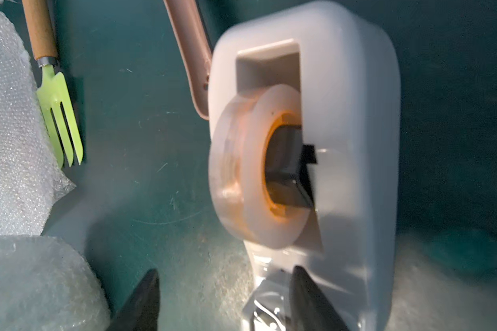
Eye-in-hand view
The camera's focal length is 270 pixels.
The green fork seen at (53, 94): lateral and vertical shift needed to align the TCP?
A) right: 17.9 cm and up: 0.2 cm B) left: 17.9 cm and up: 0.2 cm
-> B
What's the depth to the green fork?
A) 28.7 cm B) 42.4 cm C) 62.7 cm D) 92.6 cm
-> A
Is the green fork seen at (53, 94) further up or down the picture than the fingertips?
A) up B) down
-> A
